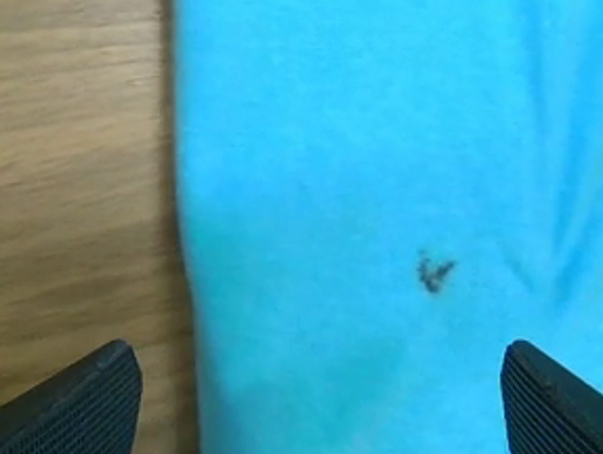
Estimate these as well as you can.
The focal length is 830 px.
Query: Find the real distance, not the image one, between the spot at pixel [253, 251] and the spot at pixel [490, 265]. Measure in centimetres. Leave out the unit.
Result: 7.4
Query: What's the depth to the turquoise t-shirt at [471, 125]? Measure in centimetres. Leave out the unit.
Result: 22.9
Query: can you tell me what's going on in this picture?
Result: a bright blue piece of fabric with a small dark stain lies on a wooden surface, with two dark ridged gripper fingers in the bottom corners.
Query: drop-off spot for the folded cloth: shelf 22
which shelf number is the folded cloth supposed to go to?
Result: it should go to shelf 22.
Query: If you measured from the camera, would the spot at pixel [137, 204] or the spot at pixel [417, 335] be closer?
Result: spot at pixel [137, 204]
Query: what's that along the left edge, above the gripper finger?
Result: a brown wood-grain surface
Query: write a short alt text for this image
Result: blue cloth with a dark mark on a wooden surface, seen between two gripper fingers.
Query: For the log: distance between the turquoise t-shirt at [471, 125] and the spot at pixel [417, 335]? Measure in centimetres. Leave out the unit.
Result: 6.0
